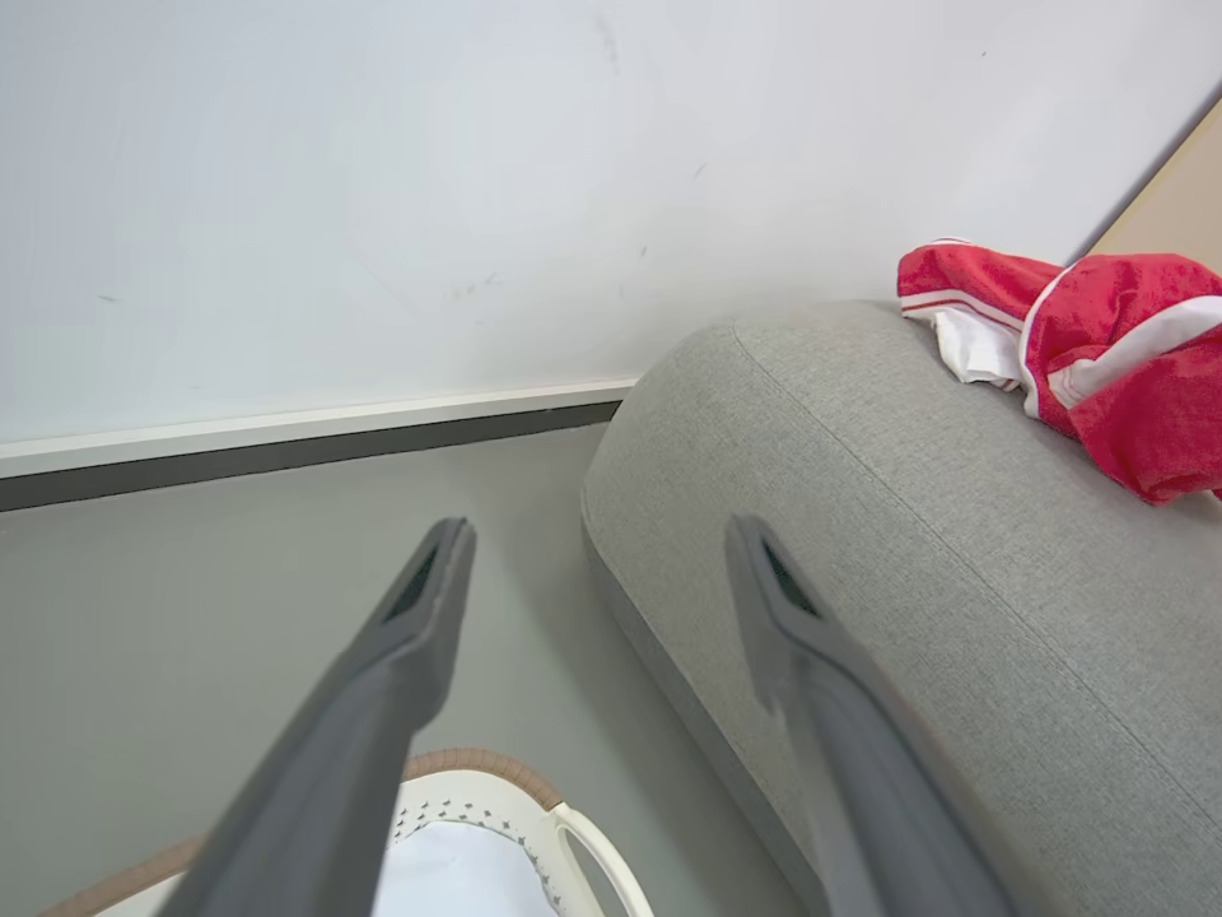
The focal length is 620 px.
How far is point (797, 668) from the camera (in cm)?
7.4
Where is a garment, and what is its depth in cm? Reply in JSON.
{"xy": [1209, 399], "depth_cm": 33.9}
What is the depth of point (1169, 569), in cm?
35.6
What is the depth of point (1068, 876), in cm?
29.8
